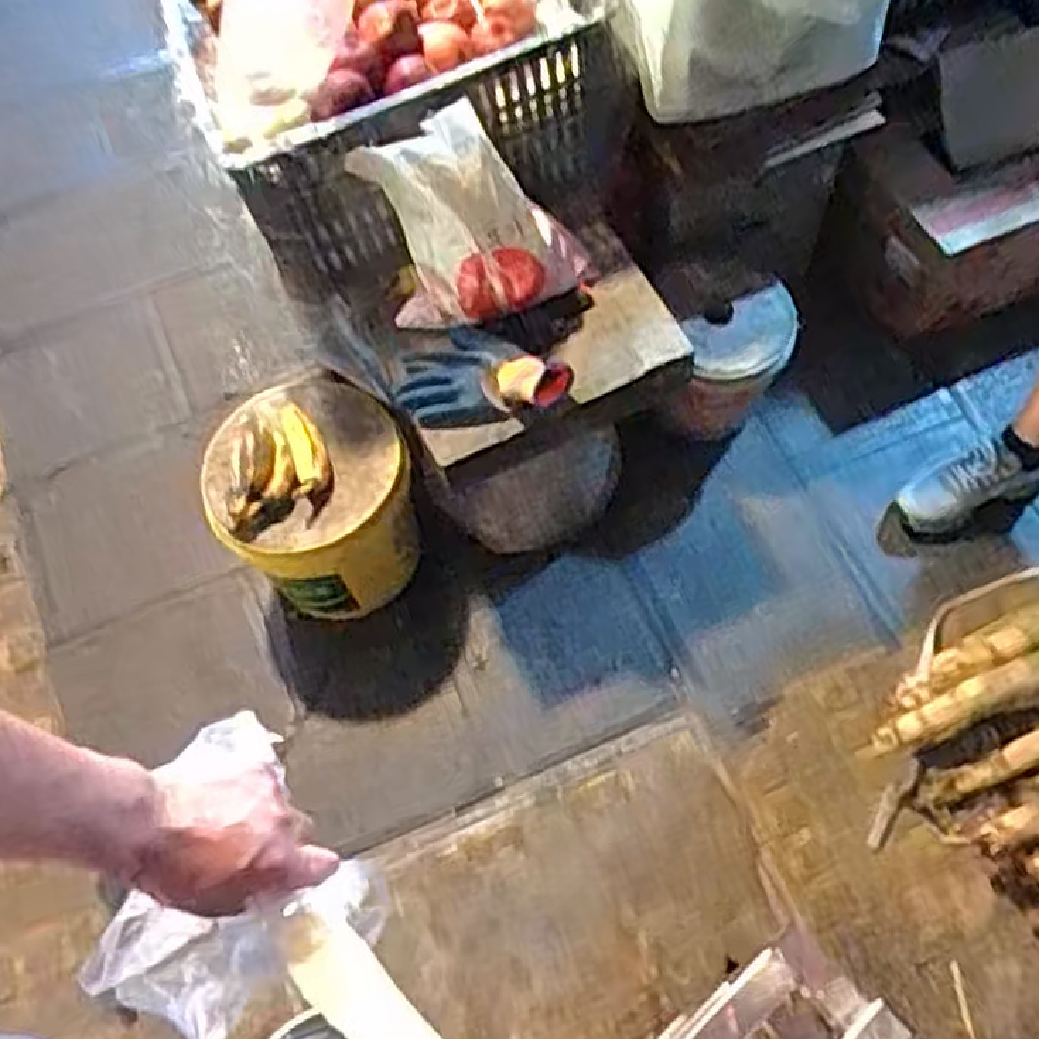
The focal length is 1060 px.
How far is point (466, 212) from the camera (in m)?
1.204
